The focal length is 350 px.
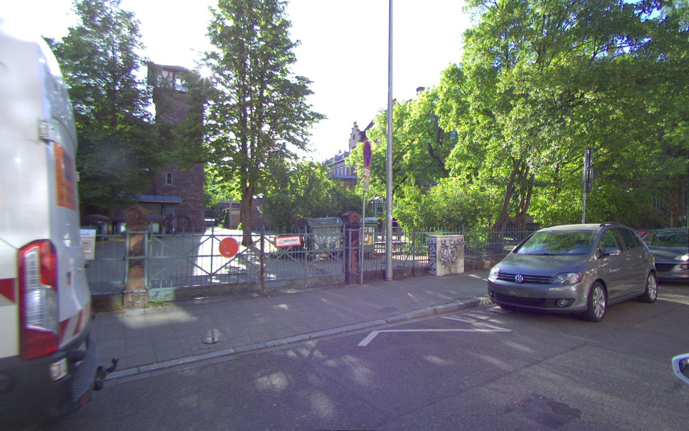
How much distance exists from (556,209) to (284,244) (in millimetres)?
12310

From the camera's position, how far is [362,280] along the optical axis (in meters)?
8.48

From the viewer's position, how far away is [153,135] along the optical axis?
20664mm

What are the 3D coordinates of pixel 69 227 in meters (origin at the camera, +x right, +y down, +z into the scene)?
(-2.26, 0.07, 2.87)

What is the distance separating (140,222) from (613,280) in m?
8.18

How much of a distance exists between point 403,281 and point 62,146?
7043 mm

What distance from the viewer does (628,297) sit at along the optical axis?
730cm

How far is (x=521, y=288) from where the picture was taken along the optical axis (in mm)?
5831

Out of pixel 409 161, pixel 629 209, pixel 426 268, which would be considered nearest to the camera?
pixel 426 268

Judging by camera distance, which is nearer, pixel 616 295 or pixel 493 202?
pixel 616 295

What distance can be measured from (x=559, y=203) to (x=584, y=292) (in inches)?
412

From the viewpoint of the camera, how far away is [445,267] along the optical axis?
383 inches

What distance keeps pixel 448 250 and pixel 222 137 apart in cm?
1271

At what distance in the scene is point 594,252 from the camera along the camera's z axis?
6.07 meters

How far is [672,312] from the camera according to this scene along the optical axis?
611 centimetres

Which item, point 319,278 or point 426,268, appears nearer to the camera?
point 319,278

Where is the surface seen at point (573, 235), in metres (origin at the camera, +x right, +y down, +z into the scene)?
(5.38, 0.38, 8.40)

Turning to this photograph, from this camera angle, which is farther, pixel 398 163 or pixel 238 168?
pixel 398 163

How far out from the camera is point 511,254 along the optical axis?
655cm

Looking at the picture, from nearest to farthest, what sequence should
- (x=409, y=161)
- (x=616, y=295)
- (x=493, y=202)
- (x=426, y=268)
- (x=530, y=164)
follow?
(x=616, y=295), (x=426, y=268), (x=530, y=164), (x=493, y=202), (x=409, y=161)

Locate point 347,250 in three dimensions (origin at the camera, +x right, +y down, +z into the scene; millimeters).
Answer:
(9, 726, 8340)

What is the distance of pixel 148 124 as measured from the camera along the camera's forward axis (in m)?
20.6

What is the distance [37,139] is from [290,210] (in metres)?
12.1
